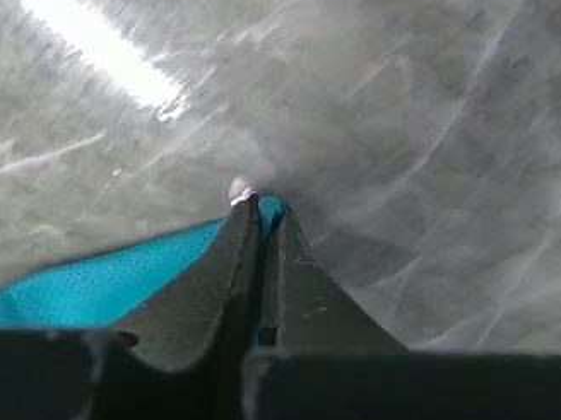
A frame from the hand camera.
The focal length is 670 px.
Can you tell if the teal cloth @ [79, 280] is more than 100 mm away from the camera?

Yes

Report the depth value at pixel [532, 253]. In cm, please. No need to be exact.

Roughly 15 cm from the viewpoint.

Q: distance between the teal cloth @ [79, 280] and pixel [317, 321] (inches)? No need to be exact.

roughly 4 in

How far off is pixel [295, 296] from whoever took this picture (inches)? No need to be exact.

It's roughly 4 in from the lens.

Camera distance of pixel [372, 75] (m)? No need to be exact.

Roughly 0.14 m.

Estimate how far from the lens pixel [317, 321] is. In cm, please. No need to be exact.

The depth is 8 cm.

